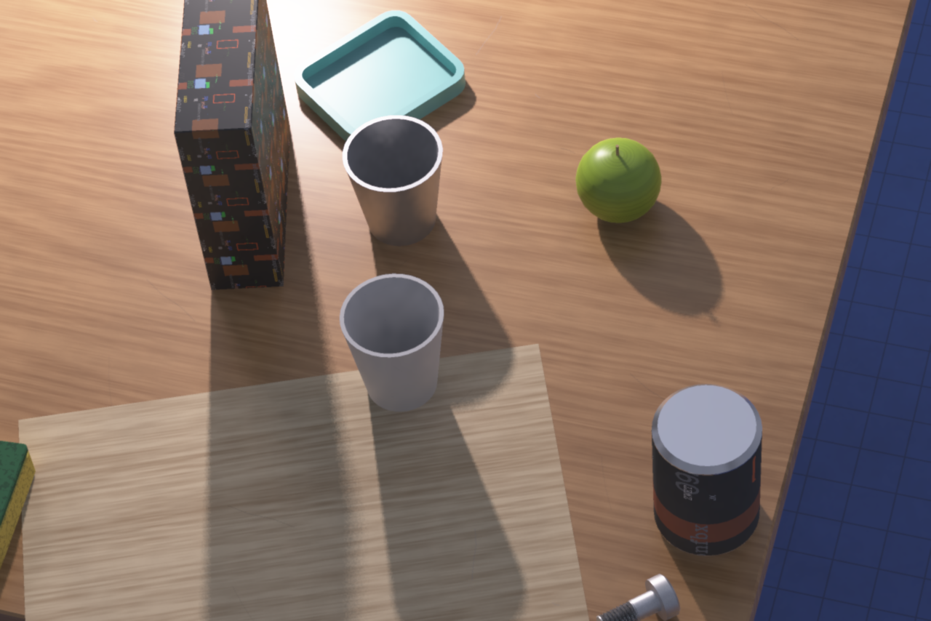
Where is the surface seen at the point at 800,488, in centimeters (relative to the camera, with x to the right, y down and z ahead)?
(33.3, 17.7, 267.3)

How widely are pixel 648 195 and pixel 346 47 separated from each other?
305mm

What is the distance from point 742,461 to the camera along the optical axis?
1785 millimetres

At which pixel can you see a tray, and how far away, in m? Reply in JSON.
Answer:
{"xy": [380, 74], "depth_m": 2.159}

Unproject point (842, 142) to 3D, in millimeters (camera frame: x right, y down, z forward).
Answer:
(293, -131, 2086)

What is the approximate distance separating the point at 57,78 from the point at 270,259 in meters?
0.295

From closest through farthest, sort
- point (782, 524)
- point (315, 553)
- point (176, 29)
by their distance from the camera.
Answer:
point (315, 553) < point (176, 29) < point (782, 524)

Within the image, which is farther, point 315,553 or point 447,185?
point 447,185

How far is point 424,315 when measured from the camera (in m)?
1.947

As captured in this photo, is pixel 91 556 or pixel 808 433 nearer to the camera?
pixel 91 556

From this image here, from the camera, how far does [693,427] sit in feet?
5.909

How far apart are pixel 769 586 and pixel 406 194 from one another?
78.6cm

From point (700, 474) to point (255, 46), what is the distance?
457 mm

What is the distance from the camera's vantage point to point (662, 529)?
1867 millimetres

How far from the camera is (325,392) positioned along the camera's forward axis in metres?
1.976

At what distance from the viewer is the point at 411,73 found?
2.158 metres

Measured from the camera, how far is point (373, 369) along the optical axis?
1911 millimetres

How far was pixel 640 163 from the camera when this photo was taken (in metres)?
2.015
